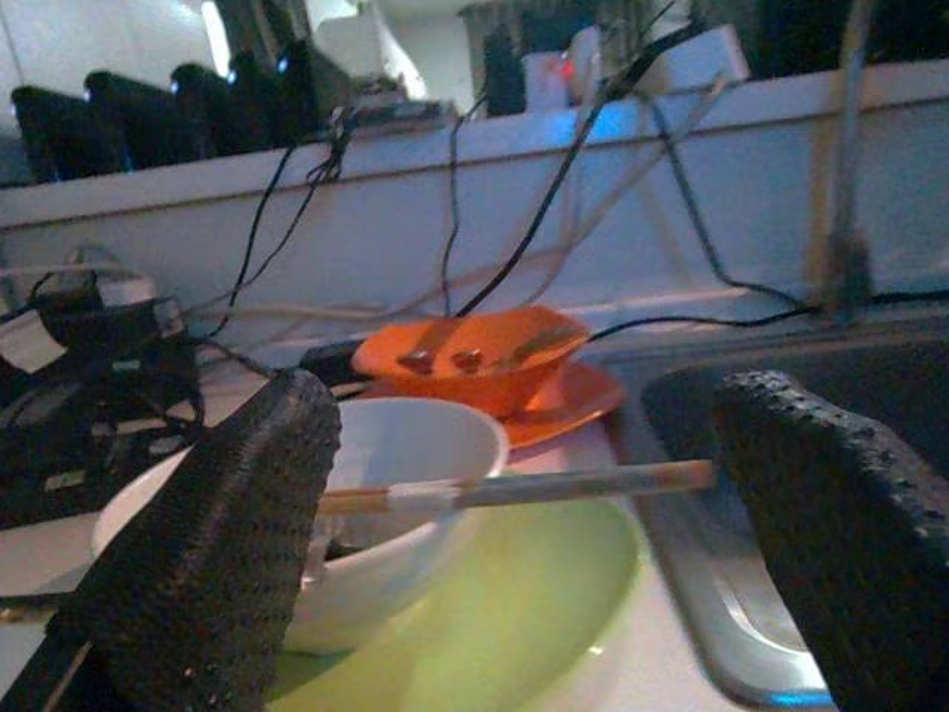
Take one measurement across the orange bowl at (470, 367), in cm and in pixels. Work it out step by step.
Physical size ≈ 13.0 cm
Endpoints: (380, 379), (568, 355)
Apparent size = sqrt((568 - 380)^2 + (379 - 355)^2) = 190 px
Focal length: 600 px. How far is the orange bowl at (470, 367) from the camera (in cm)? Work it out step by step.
Distance = focal length * physical size / apparent size = 600 * 13.0 / 190 = 41.1 cm
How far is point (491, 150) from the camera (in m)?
0.573
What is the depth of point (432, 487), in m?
0.197
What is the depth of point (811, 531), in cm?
7.4
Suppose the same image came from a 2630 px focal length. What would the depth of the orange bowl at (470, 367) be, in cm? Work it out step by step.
Distance = focal length * physical size / apparent size = 2630 * 13.0 / 190 = 179.9 cm
